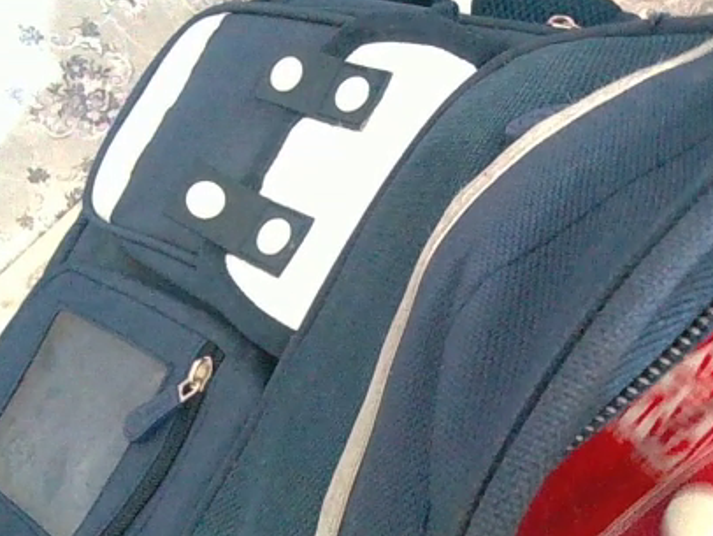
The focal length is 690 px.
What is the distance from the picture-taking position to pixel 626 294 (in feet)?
0.242

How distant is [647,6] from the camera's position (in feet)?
1.303

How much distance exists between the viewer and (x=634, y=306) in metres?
0.072

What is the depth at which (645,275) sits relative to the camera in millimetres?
74

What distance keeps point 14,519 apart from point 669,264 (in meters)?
0.248

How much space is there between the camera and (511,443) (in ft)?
0.234

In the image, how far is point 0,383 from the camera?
0.279 metres

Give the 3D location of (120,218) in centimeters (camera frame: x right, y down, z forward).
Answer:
(-9.0, -1.8, 27.6)

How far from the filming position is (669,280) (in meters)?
0.073

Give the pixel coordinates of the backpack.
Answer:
[571, 171]

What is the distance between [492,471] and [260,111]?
8.12 inches

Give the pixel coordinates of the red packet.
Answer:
(710, 371)

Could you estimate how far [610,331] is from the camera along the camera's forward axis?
0.236ft

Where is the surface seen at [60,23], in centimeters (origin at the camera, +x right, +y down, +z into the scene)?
(-17.7, -14.6, 44.6)
